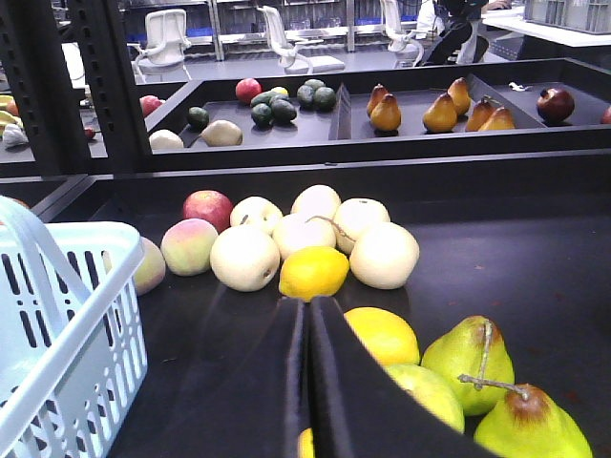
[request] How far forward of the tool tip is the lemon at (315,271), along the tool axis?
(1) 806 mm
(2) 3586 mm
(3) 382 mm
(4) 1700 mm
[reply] 3
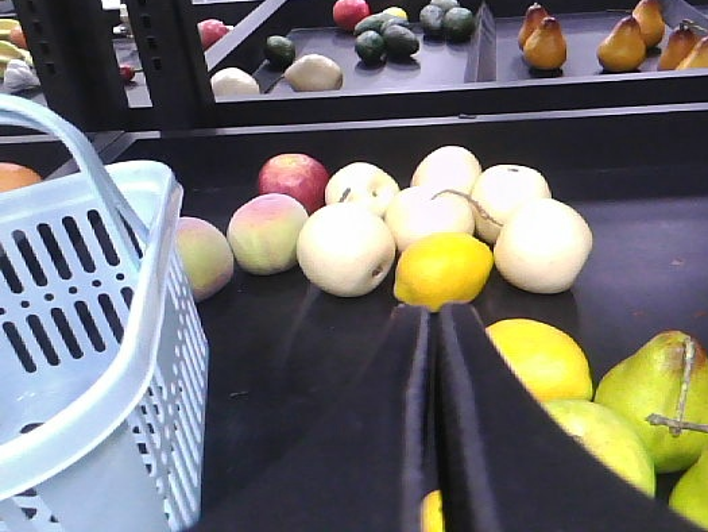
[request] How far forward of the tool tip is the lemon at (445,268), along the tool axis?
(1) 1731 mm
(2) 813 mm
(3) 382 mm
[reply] 3
